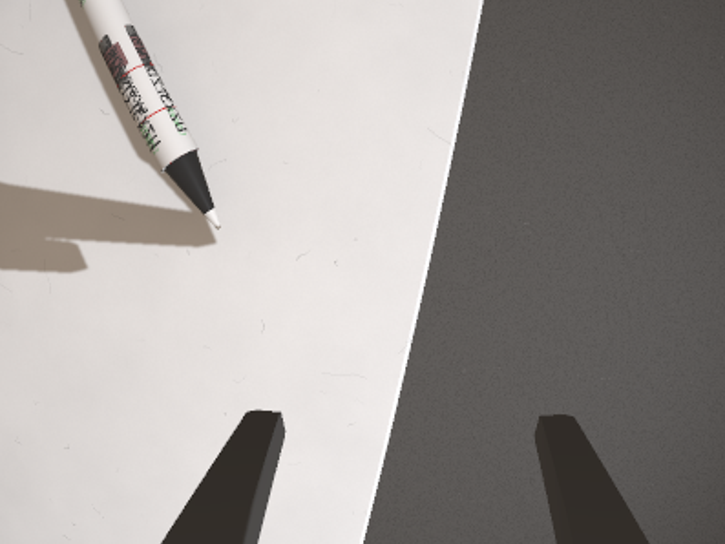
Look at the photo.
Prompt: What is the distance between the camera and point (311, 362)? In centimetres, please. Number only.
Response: 16.0

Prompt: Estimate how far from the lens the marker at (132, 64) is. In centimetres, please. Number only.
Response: 12.7

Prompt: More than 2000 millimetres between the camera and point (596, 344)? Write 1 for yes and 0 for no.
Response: 0

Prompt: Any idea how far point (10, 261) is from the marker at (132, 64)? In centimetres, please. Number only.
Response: 8.0

